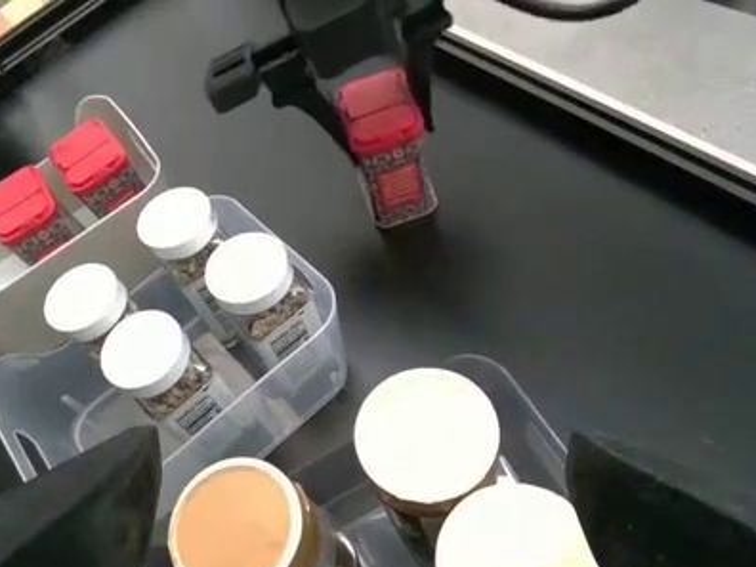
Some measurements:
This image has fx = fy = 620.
Are the gripper fingertips closer than 280mm to the tan-lidded jar at (260, 556)?
A: Yes B: No
Answer: A
What distance is the white-lidded round spice jar at (155, 369) from the camera at?
A: 306mm B: 141mm
Answer: A
Robot self-check: advance 400mm in gripper direction; still short of the lid at (249, 273)?
A: Yes B: No
Answer: B
Lateral offset direction of the lid at (249, 273) relative to the TCP: left or right?
A: left B: right
Answer: A
Tell me the sideways offset of the white-lidded round spice jar at (155, 369) relative to the end effector.
A: 86mm left B: 86mm right
Answer: A
